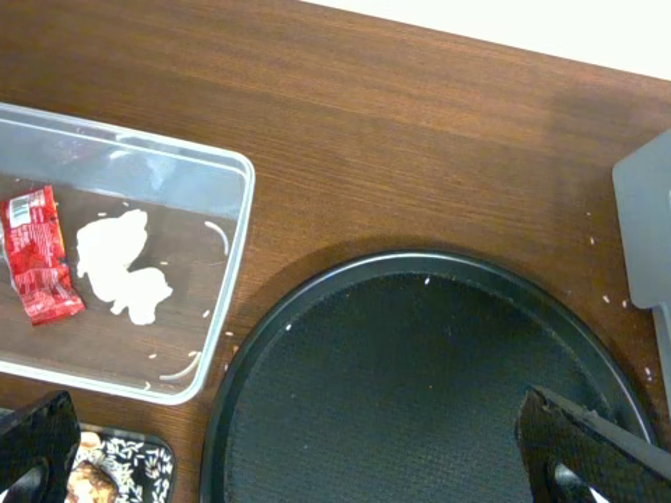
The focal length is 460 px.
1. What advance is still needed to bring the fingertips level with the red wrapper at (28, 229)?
That'd be 11.3 inches.
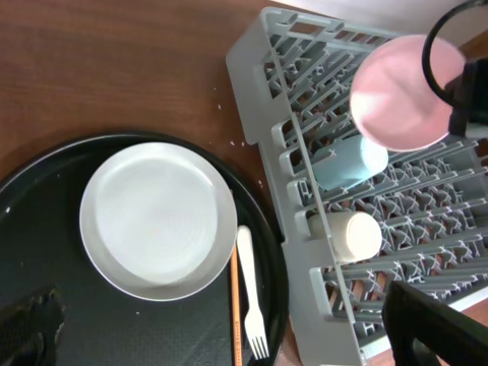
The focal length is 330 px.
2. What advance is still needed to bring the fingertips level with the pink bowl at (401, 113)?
That'd be 12.4 inches.
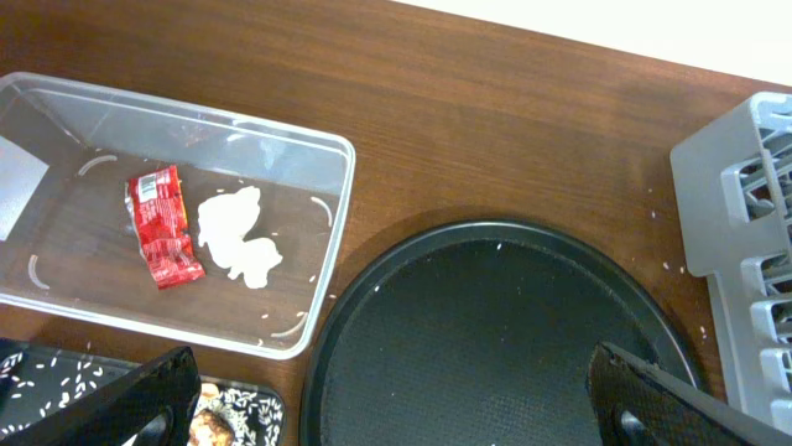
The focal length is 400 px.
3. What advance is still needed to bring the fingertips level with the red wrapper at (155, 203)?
That'd be 11.4 inches.
